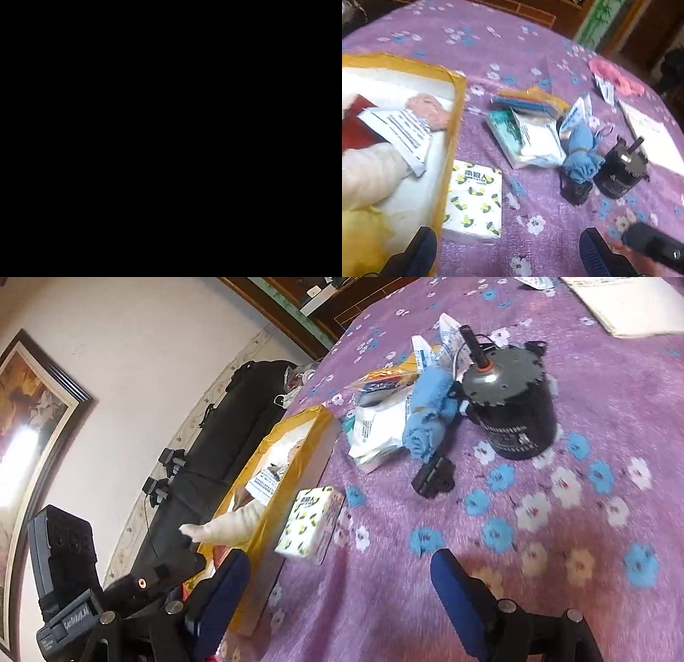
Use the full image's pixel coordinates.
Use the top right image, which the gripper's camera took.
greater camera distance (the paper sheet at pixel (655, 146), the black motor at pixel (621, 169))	The paper sheet.
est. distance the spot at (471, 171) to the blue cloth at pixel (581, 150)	14 cm.
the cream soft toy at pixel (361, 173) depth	15 cm.
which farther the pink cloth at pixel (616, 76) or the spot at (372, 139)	The pink cloth at pixel (616, 76).
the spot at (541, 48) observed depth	60 cm.
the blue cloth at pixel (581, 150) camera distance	29 cm.
